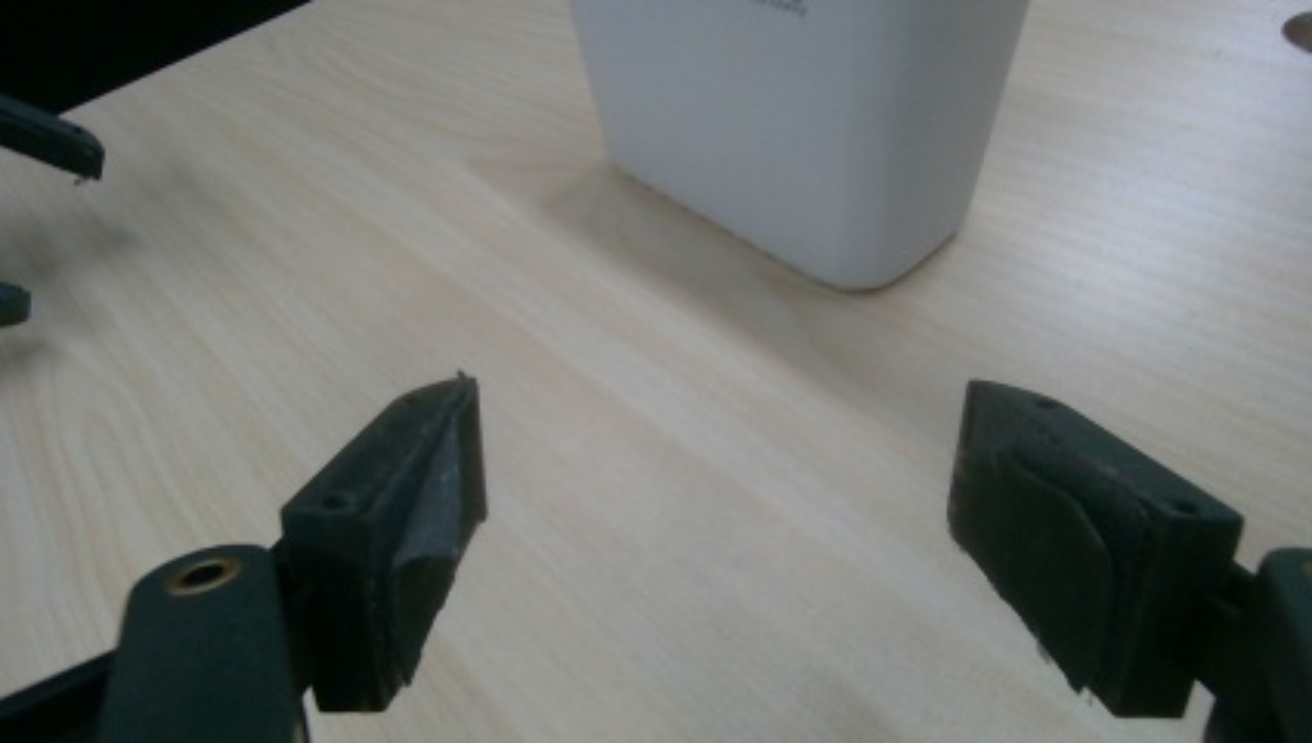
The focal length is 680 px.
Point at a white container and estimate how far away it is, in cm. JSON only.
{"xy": [799, 112], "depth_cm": 18.1}
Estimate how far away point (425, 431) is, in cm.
8.1
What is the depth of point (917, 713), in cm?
14.3
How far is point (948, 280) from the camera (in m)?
0.221
